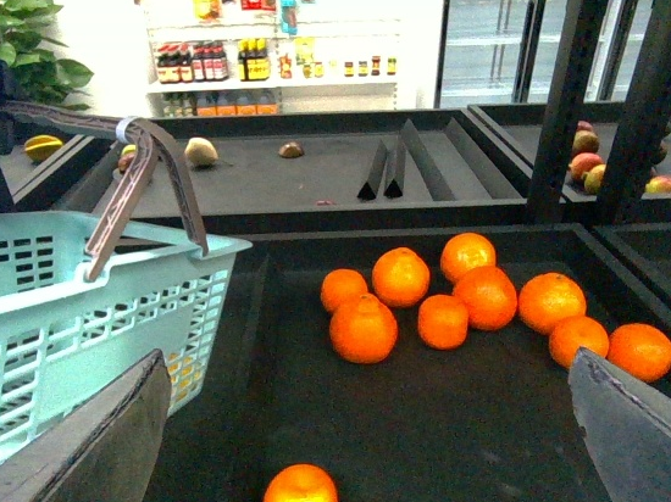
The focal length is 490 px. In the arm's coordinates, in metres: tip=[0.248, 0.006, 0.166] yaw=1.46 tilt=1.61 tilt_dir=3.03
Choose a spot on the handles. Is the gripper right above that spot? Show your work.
Handles: pixel (131, 194)
Going straight down, the gripper lands: below the picture
Gap right in the picture ≈ -0.139 m
Gap up in the picture ≈ 0.234 m
Picture right, in the arm's axes = (cos(yaw), sin(yaw)) = (cos(1.46), sin(1.46)) = (0.111, 0.994)
Picture up, in the arm's axes = (-sin(yaw), cos(yaw)) = (-0.994, 0.111)
Move = gap right * picture right + gap up * picture up = -0.139 * (0.111, 0.994) + 0.234 * (-0.994, 0.111) = (-0.248, -0.112) m
New position = tip + move = (0.248, 0.006) + (-0.248, -0.112) = (0.000, -0.106) m
Distance to move = sqrt((-0.248)^2 + (-0.112)^2) = 0.272 m
Lined up (within 0.02 m)? 0.272 >= 0.02, so no
